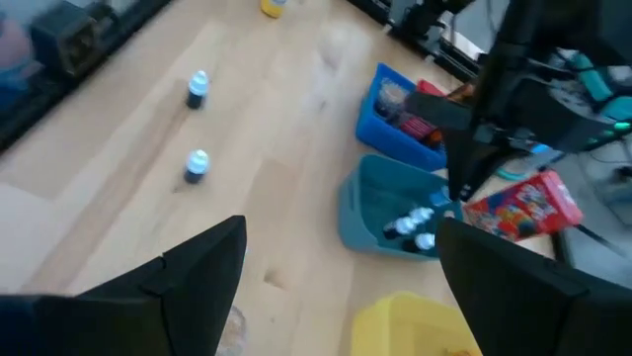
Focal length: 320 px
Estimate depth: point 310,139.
Close to 413 mm.
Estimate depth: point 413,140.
Close to 417 mm.
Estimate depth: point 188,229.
Close to 297 mm.
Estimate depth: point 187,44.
Close to 390 mm.
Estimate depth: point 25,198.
Close to 251 mm.
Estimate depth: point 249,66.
Close to 420 mm.
